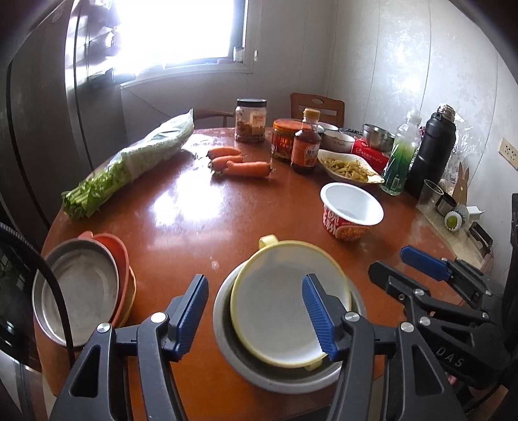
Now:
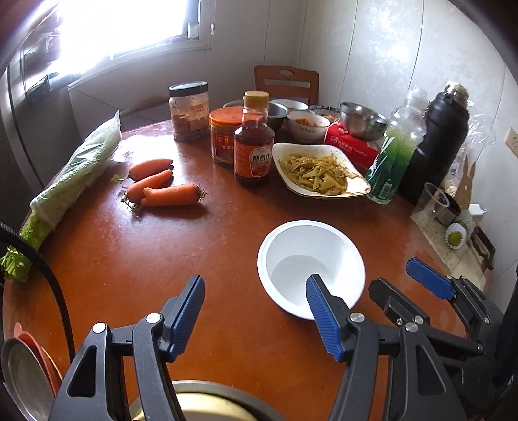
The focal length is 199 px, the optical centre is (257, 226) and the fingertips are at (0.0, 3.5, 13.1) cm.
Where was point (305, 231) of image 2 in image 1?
[343, 189]
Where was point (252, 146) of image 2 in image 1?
[308, 143]
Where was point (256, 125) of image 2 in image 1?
[311, 130]
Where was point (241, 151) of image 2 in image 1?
[299, 146]
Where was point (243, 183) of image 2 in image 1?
[297, 171]
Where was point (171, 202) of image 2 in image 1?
[247, 174]
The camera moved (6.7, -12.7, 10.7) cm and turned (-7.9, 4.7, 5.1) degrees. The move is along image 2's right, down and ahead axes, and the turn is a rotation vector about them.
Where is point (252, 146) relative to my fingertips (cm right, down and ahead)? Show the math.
Same point in image 1: (308, 143)
Lens distortion: too large to triangulate
Depth by eye ≈ 27.1 cm
Right of the camera ≈ -0.8 cm
Down from the camera ≈ -11.6 cm
Offset = (right, down, depth) − fingertips = (-0.8, -11.6, 27.1) − (0.0, 3.5, 13.1) = (-0.8, -15.1, 14.0) cm
Would closing now pinch that exact spot? no
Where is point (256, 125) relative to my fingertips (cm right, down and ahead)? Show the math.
Same point in image 1: (311, 130)
Lens distortion: too large to triangulate
Depth by eye ≈ 26.1 cm
Right of the camera ≈ -0.1 cm
Down from the camera ≈ -14.5 cm
Offset = (right, down, depth) − fingertips = (-0.1, -14.5, 26.1) − (0.0, 3.5, 13.1) = (-0.1, -18.0, 13.0) cm
Would closing now pinch that exact spot? no
